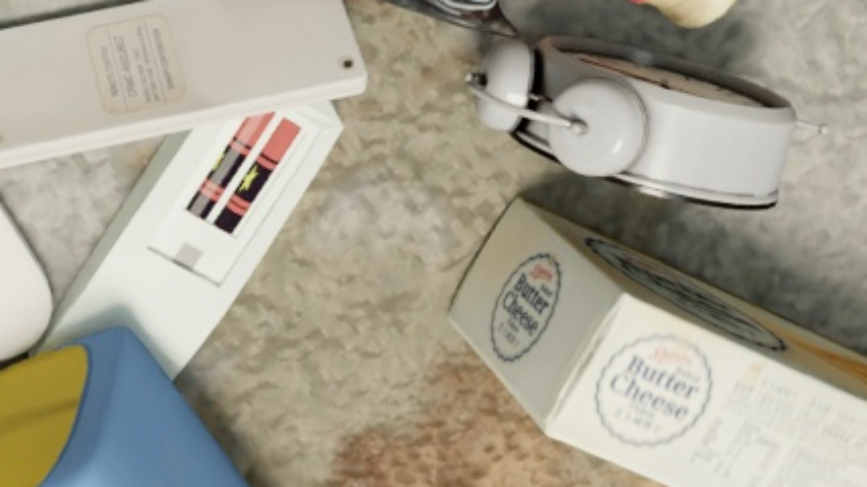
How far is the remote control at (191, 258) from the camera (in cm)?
66.8
